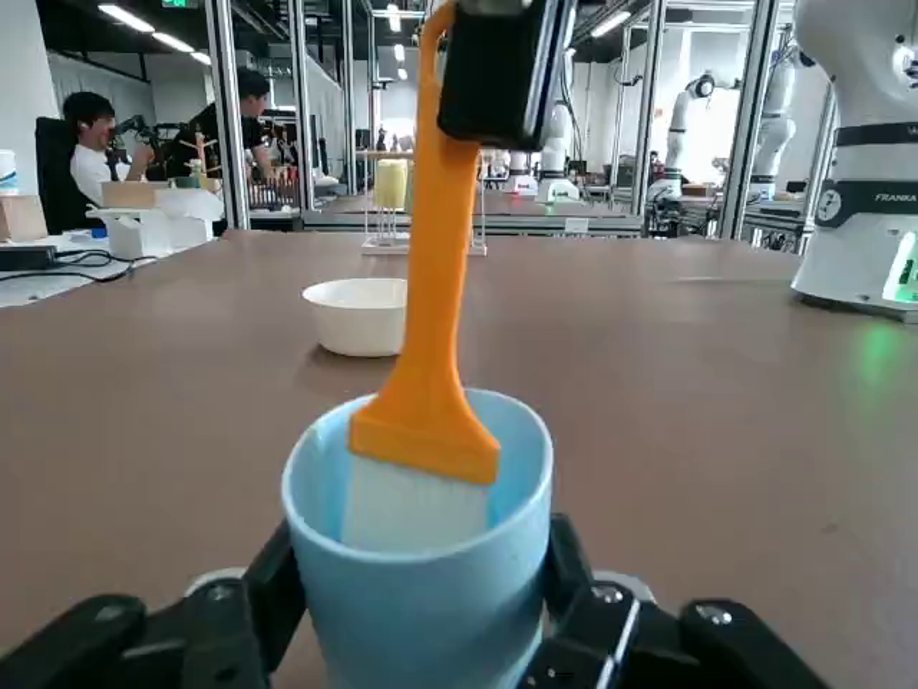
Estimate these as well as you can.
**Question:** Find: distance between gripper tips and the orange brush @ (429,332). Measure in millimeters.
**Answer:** 65

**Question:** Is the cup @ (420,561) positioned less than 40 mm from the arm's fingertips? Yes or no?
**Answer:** no

